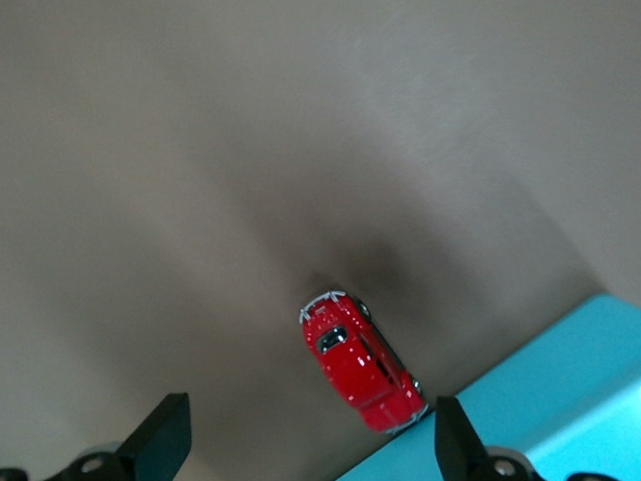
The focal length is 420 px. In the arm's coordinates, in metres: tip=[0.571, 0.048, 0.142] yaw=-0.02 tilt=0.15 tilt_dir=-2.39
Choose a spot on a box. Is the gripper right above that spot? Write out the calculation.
Box: at (558, 426)
Where the gripper would land: (347, 299)
Error right in the image ≈ 0.113 m
Error up in the image ≈ -0.036 m
Image right, in the arm's axes = (cos(yaw), sin(yaw)) = (cos(-0.02), sin(-0.02)) = (1.000, -0.020)
Image up, in the arm's axes = (-sin(yaw), cos(yaw)) = (0.020, 1.000)
Move = error right × image right + error up × image up = 0.113 × (1.000, -0.020) + (-0.036) × (0.020, 1.000) = (0.112, -0.038) m
Goal = tip + move = (0.571, 0.048) + (0.112, -0.038) = (0.683, 0.010) m
Length of the move = √(0.112² + (-0.038)²) = 0.118 m
Lined up (within 0.02 m)? 0.118 ≥ 0.02, so no
